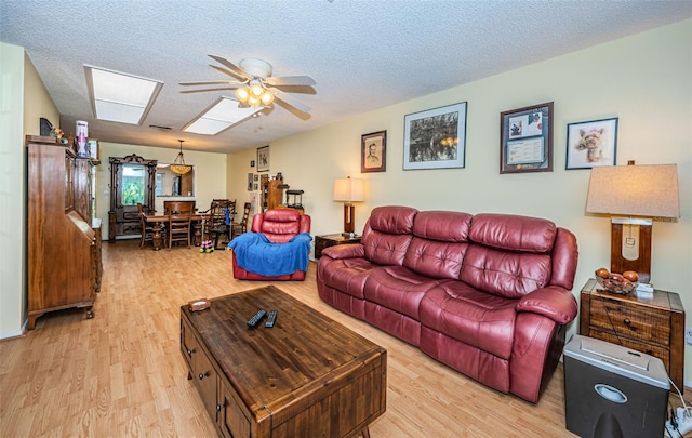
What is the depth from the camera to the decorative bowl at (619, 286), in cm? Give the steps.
Edges: (595, 280), (636, 285)
Actual size across the view ≈ 26.5 cm
Size in the image = sqrt((636 - 595)^2 + (285 - 280)^2) = 41 px
Focal length ≈ 290 px
Depth = focal length * actual size / size in the image = 290 * 26.5 / 41 = 187.4 cm
